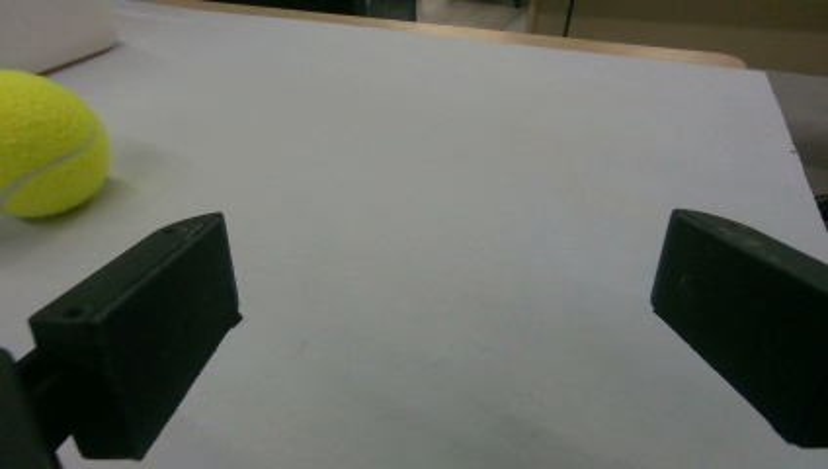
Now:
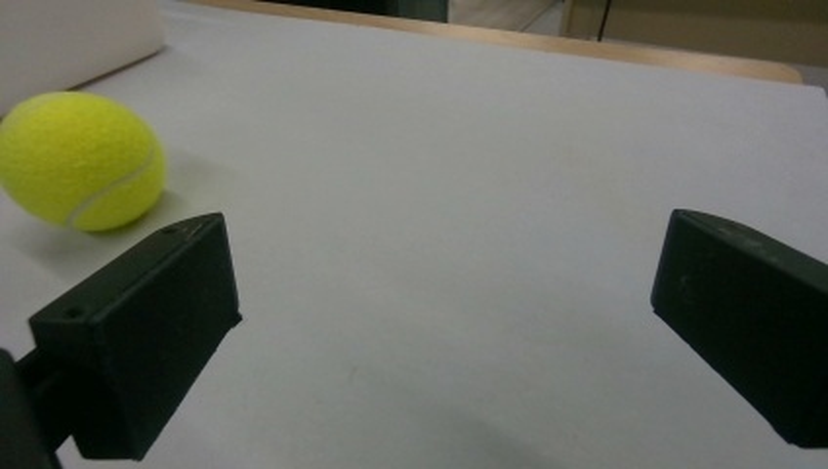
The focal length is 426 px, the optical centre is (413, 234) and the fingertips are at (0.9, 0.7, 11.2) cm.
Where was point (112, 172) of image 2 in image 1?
[47, 151]
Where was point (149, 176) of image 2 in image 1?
[91, 159]
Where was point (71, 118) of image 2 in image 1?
[1, 93]
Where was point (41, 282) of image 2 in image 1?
out of view
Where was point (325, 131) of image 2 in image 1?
[285, 120]
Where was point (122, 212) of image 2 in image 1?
[60, 195]
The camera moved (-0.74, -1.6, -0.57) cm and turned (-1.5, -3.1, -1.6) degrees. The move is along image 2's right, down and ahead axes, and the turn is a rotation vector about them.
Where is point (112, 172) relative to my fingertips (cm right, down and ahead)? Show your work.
Same point in image 1: (47, 151)
Lens distortion: small
With the camera's turn undone = (47, 151) rotated by (1.5, 3.1, 1.6) degrees = (86, 134)
Parallax in y = 134 − 172 = -38 px
Pixels from centre = 134 − 234 = -100 px
Depth = (focal length × move down − pixels from centre × move ahead) ÷ parallax = (426 × (-1.6) − (-100) × (-0.57)) ÷ (-38) = (-681.6 − 57) ÷ (-38) = -738.6 ÷ (-38) = 19.4 cm
Right of the camera ≈ -13.9 cm
Down from the camera ≈ -2.8 cm
From the fingertips = (right, down, depth) − fingertips = (-13.9, -2.8, 19.4) − (0.9, 0.7, 11.2) = (-14.8, -3.5, 8.2) cm
Is that point where the fingertips would close? no
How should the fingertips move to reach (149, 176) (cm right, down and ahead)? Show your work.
Same point in image 1: (91, 159)
Lens distortion: small
With the camera's turn undone = (91, 159) rotated by (1.5, 3.1, 1.6) degrees = (127, 142)
Parallax in y = 142 − 176 = -34 px
Pixels from centre = 142 − 234 = -92 px
Depth = (focal length × move down − pixels from centre × move ahead) ÷ parallax = (426 × (-1.6) − (-92) × (-0.57)) ÷ (-34) = (-681.6 − 52.44) ÷ (-34) = -734.04 ÷ (-34) = 21.6 cm
Right of the camera = (x − centre x) × depth ÷ focal length = (149 − 413) × 21.6 ÷ 426 = -13.4 cm
Down from the camera = (y − centre y) × depth ÷ focal length = (176 − 234) × 21.6 ÷ 426 = -2.9 cm
From the fingertips = (right, down, depth) − fingertips = (-13.4, -2.9, 21.6) − (0.9, 0.7, 11.2) = (-14.3, -3.6, 10.4) cm
Is that point where the fingertips would close? no
